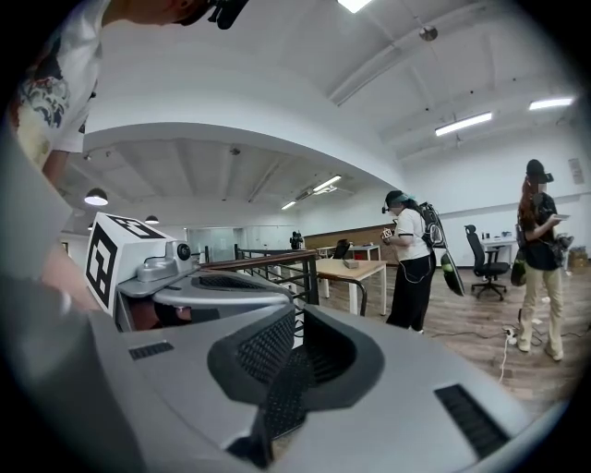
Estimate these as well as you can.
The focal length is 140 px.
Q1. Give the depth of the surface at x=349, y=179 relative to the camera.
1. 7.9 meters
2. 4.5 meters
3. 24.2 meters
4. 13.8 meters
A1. 2

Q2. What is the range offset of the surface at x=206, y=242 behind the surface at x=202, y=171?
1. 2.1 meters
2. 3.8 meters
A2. 1

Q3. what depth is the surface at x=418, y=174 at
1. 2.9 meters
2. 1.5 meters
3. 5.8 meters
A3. 1

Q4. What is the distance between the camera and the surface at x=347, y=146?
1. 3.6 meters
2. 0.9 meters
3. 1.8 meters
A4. 3

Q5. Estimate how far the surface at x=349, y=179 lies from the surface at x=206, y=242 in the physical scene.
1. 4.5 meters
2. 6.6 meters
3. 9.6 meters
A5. 2

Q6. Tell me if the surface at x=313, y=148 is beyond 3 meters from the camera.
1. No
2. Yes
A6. 1

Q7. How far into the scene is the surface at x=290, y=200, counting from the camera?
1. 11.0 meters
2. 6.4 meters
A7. 2

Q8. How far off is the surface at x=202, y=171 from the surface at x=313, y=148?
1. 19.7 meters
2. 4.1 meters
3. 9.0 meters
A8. 2

